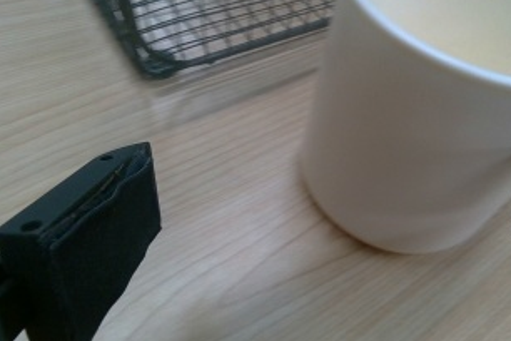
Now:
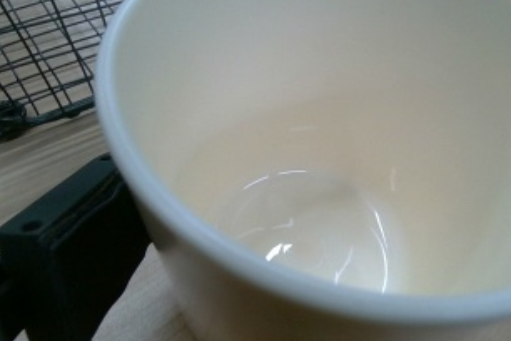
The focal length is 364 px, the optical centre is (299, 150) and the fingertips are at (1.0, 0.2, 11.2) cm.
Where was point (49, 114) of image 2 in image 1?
[196, 59]
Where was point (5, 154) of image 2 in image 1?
[164, 87]
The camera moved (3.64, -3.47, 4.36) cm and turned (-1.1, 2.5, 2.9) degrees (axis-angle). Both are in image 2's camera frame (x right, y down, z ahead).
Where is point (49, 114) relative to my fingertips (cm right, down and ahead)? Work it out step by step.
In image 1: (196, 59)
Lens distortion: small
Corrected for the turn = (196, 59) rotated by (1.1, -2.5, -2.9) degrees = (173, 56)
Parallax in x = 173 − 49 = 124 px
Pixels from centre = 173 − 299 = -126 px
Depth = (focal length × move right − pixels from centre × move ahead) / parallax = (364 × 3.64 − (-126) × 4.36) / 124 = (1324.96 − (-549.36)) / 124 = 1874.32 / 124 = 15.1 cm
Right of the camera = (x − centre x) × depth / focal length = (49 − 299) × 15.1 / 364 = -10.4 cm
Down from the camera = (y − centre y) × depth / focal length = (114 − 150) × 15.1 / 364 = -1.5 cm
From the fingertips = (right, down, depth) − fingertips = (-10.4, -1.5, 15.1) − (1.0, 0.2, 11.2) = (-11.4, -1.7, 3.9) cm
If I closed now, would that point be between the fingertips? no
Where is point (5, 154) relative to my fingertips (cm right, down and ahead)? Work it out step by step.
In image 1: (164, 87)
Lens distortion: small
Corrected for the turn = (164, 87) rotated by (1.1, -2.5, -2.9) degrees = (142, 86)
Parallax in x = 142 − 5 = 137 px
Pixels from centre = 142 − 299 = -157 px
Depth = (focal length × move right − pixels from centre × move ahead) / parallax = (364 × 3.64 − (-157) × 4.36) / 137 = (1324.96 − (-684.52)) / 137 = 2009.48 / 137 = 14.7 cm
Right of the camera = (x − centre x) × depth / focal length = (5 − 299) × 14.7 / 364 = -11.9 cm
Down from the camera = (y − centre y) × depth / focal length = (154 − 150) × 14.7 / 364 = 0.2 cm
From the fingertips = (right, down, depth) − fingertips = (-11.9, 0.2, 14.7) − (1.0, 0.2, 11.2) = (-12.9, 0.0, 3.5) cm
If I closed now, would that point be between the fingertips? no
